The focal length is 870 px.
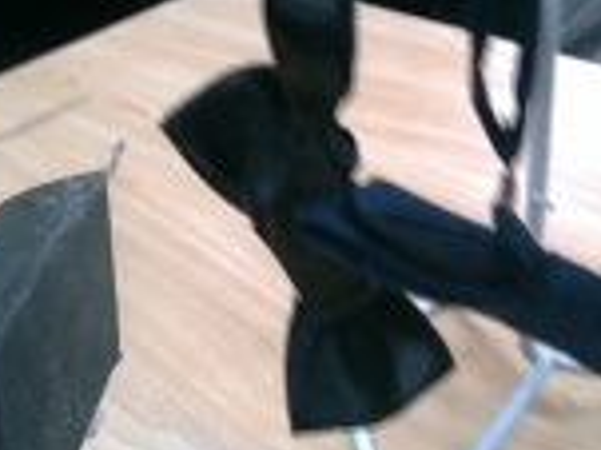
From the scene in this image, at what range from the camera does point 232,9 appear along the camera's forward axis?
61.7 cm

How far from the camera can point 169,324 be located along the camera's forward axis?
1.155 feet

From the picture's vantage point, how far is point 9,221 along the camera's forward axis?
0.088m

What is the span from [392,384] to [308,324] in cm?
2.6

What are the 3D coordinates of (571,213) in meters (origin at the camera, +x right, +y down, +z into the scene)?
(0.123, -0.006, 0.387)

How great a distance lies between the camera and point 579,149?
16.86 inches

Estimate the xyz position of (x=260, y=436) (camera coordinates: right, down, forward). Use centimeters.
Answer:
(-1.3, 7.2, 30.2)

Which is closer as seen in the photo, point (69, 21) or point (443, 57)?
point (443, 57)

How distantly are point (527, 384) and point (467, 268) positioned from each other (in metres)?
0.112

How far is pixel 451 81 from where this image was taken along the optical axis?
498 mm

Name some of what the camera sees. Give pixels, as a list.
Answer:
- bow tie [356, 308]

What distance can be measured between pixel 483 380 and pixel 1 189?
0.268m

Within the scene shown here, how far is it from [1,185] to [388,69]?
9.00 inches

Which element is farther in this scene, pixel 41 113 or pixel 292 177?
pixel 41 113

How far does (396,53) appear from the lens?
534 millimetres

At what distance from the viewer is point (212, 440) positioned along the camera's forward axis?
0.993 feet

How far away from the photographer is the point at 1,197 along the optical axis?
44.1cm
